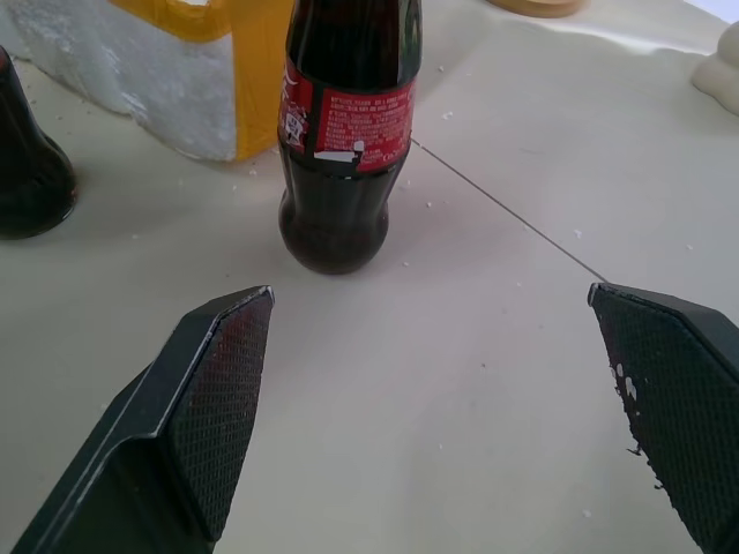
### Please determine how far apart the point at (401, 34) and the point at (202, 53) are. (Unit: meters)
Roughly 0.095 m.

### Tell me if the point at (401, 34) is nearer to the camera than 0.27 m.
Yes.

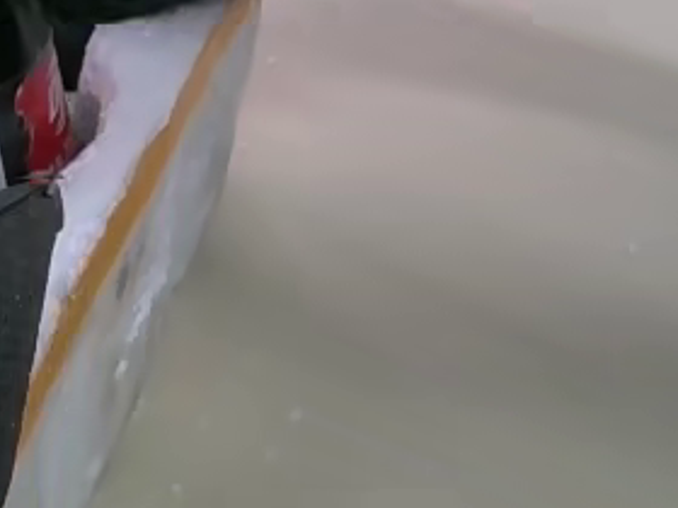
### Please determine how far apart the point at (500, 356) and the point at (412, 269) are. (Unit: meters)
Roughly 0.040 m.

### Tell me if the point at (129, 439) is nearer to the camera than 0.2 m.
No.

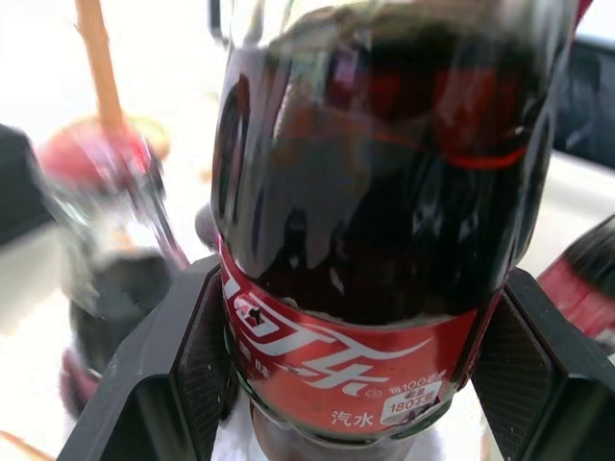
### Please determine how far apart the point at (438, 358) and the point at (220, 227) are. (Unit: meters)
Roughly 0.042 m.

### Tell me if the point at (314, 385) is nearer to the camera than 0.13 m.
Yes.

